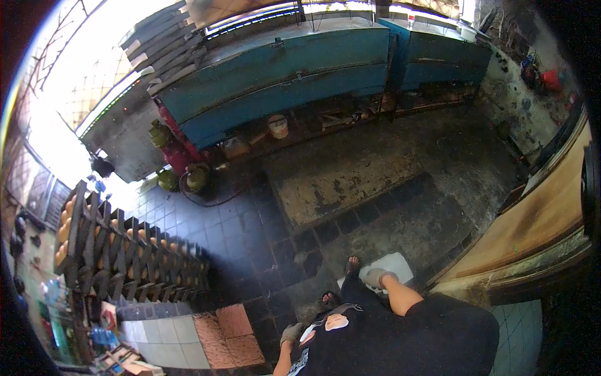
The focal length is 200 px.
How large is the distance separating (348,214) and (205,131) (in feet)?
5.092

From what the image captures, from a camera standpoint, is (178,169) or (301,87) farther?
(178,169)

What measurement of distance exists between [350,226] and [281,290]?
2.583 feet

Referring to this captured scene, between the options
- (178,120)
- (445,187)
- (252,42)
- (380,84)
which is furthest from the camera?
(380,84)

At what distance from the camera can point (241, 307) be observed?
4.555ft

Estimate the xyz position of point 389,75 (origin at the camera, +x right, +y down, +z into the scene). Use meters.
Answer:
(1.004, -1.295, 1.748)

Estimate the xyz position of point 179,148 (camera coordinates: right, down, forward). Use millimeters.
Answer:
(-1285, -453, 1761)

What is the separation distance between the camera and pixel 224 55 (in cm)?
108.4

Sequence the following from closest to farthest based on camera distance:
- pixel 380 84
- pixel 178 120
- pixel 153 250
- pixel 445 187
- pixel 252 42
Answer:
1. pixel 153 250
2. pixel 252 42
3. pixel 178 120
4. pixel 445 187
5. pixel 380 84

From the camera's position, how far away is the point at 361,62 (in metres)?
1.527

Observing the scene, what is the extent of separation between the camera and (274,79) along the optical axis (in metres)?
1.410

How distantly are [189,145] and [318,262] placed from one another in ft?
5.543

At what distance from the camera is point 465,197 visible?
1489 millimetres

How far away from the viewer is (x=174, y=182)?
1.969m

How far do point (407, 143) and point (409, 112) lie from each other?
527 mm

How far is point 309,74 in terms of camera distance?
147.7 centimetres

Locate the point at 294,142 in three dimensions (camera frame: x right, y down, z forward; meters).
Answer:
(-0.064, -0.536, 2.121)

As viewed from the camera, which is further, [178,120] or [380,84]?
[380,84]

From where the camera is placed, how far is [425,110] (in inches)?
80.25

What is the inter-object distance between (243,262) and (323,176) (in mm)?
1100

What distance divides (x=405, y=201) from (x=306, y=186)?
0.947m

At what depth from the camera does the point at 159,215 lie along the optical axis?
194.7 cm

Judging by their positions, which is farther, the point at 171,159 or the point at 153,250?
the point at 171,159
